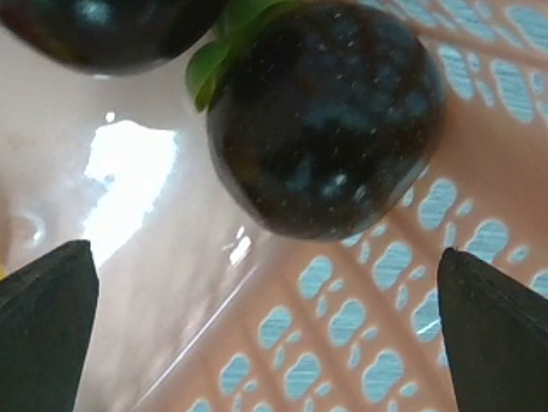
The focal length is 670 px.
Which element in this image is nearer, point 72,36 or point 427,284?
point 72,36

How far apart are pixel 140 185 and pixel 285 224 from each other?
0.058 meters

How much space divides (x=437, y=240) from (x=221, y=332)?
98 millimetres

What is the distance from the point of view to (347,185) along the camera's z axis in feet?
0.562

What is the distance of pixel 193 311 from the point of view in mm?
244

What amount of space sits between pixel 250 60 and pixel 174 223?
7.7cm

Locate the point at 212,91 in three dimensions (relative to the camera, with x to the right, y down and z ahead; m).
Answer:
(-0.017, -0.031, 0.179)

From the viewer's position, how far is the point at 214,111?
17.9 centimetres

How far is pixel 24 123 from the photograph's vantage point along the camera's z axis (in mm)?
198

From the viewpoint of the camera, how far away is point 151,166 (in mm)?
214

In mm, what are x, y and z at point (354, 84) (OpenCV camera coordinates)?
(19, -29, 162)

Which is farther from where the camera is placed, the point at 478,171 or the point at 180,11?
the point at 478,171

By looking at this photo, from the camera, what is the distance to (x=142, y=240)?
22.5 cm

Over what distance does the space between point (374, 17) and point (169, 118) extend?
0.074m

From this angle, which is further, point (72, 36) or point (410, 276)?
point (410, 276)

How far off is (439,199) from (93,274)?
0.097 m

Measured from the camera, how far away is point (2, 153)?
200 mm

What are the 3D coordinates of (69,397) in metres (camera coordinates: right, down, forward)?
(-0.040, 0.037, 0.131)

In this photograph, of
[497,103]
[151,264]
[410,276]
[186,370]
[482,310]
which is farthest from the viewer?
[186,370]

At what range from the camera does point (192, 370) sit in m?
0.252

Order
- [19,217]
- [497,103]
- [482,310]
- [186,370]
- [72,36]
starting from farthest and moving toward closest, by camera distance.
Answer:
[186,370] → [19,217] → [497,103] → [72,36] → [482,310]

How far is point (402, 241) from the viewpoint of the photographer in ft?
0.644

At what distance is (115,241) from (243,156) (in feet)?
0.233
